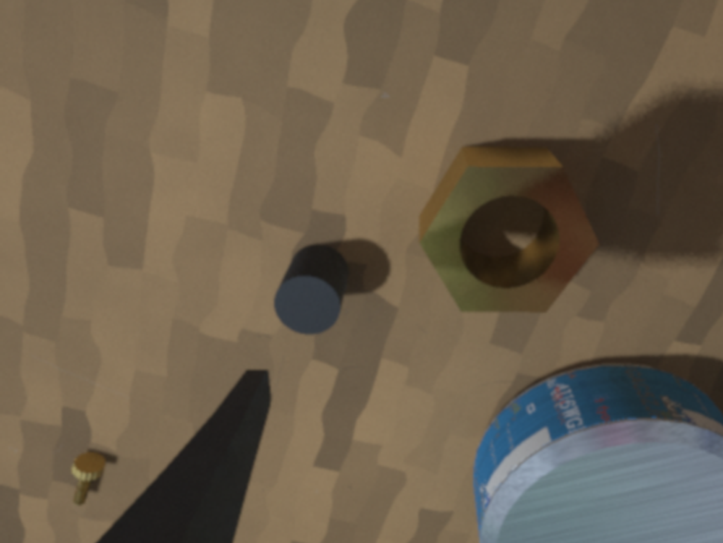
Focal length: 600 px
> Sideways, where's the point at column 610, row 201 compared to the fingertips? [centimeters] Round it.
3 cm right
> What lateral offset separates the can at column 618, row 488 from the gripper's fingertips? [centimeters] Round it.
3 cm right
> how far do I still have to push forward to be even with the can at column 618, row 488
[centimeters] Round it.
3 cm
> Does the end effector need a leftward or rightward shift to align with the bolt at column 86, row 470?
left
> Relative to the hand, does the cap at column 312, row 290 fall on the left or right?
left
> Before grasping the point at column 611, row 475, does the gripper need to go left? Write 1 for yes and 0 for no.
0
